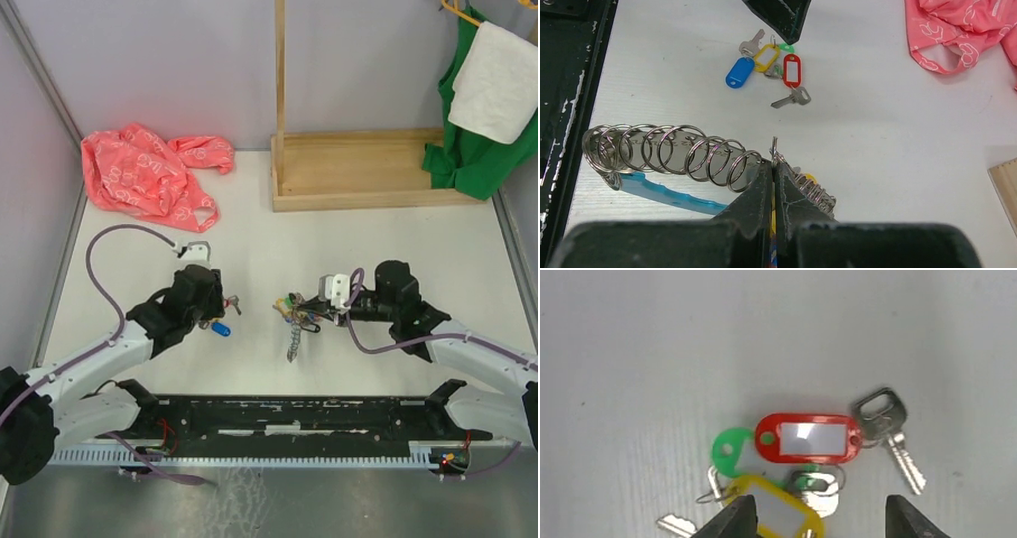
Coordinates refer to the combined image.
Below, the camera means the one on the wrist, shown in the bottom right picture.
Along the approach axis only, how far from the fingertips to the red tag seen at (807, 438)? A rough figure will do.
Answer: around 55mm
What is the projected distance from the fingertips to the bare silver key seen at (888, 426) along the approach direction? A rough figure will do.
Answer: around 66mm
Check whether the bare silver key seen at (888, 426) lies right of the TCP.
Answer: yes
Sideways, where's the red tag seen at (807, 438) compared to the fingertips? A rough figure will do.
Answer: left: 6mm
